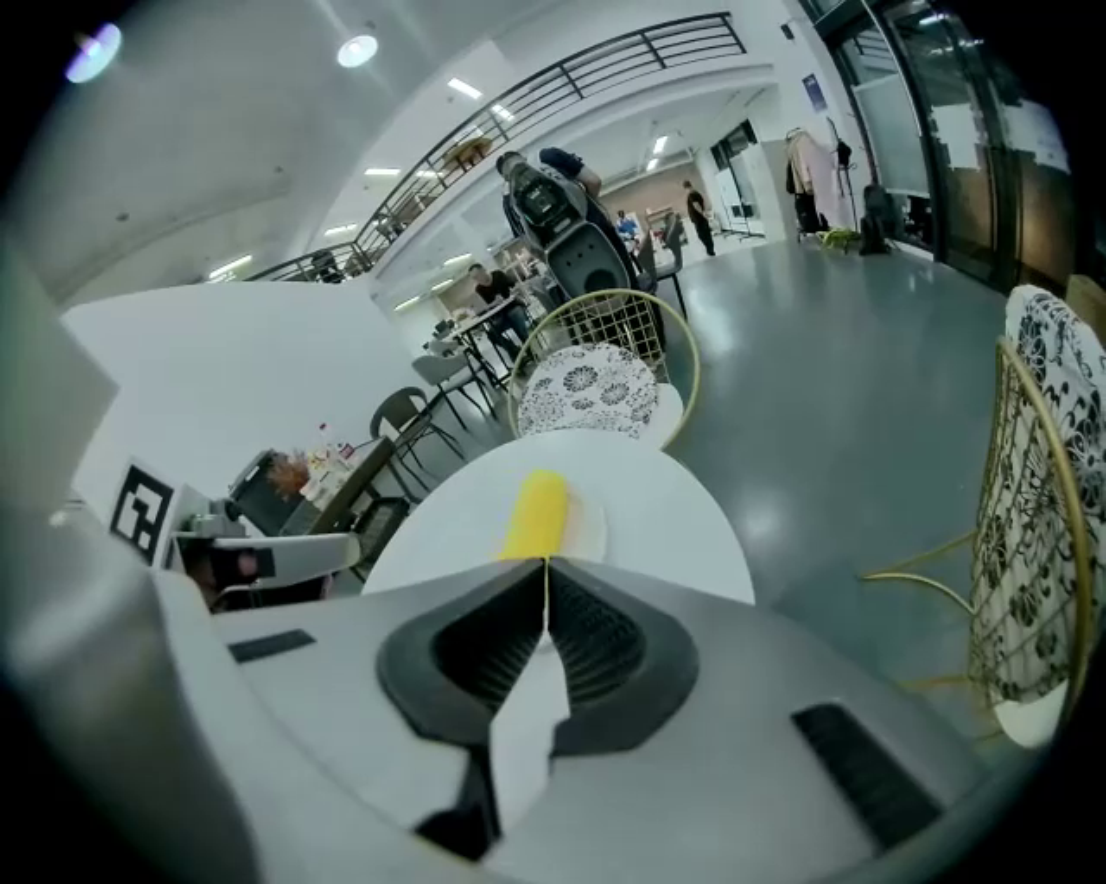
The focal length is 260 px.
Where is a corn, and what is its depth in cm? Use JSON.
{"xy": [540, 510], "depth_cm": 23.9}
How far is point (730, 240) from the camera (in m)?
3.474
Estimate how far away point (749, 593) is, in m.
0.142
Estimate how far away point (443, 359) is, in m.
1.936
